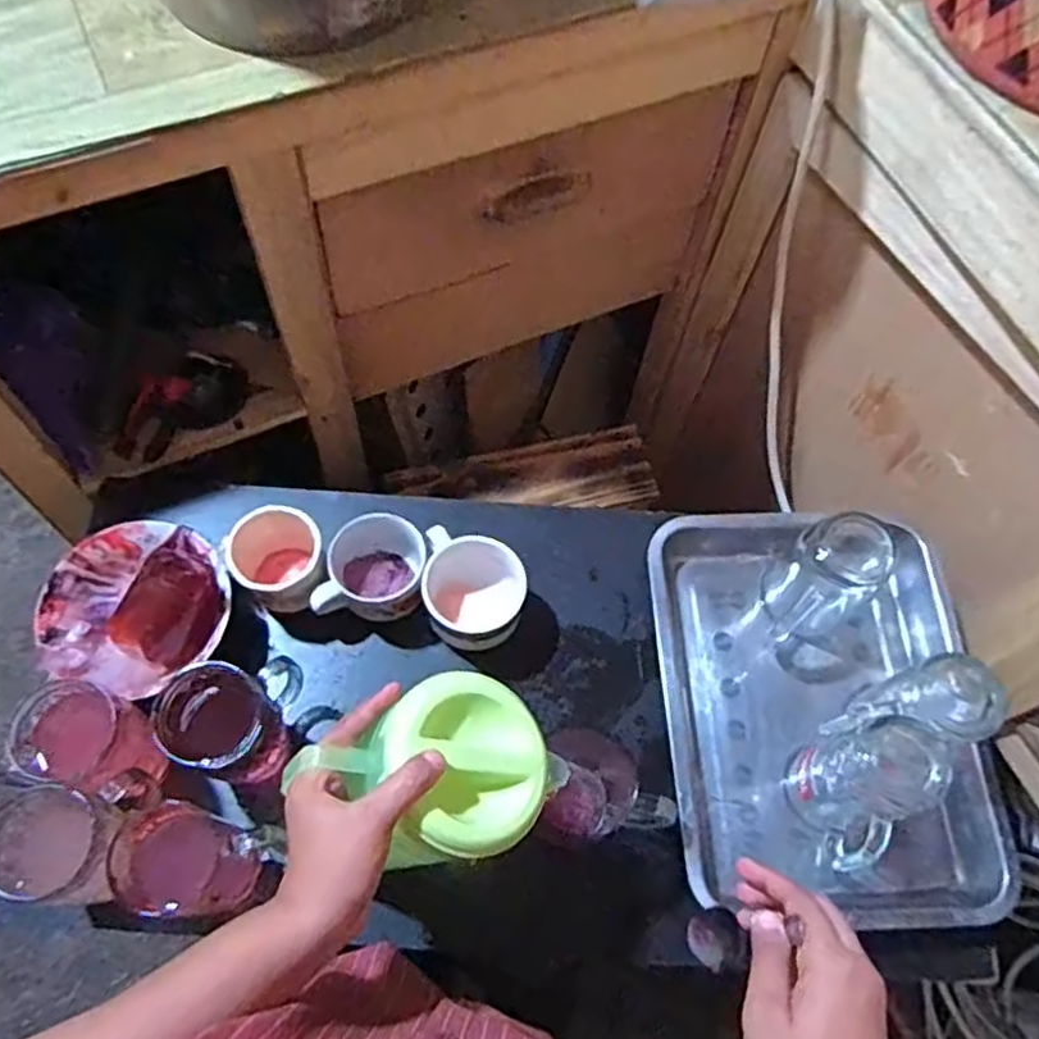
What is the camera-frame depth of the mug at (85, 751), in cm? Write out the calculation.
Edge pixels: (9, 728), (168, 764)
Real span across the view ≈ 12.3 cm
Span in pixels = √((168 − 9)² + (764 − 728)²) = 163 px
Focal length ≈ 800 px
Distance = focal length × real span / span in pixels = 800 × 12.3 / 163 = 60.4 cm
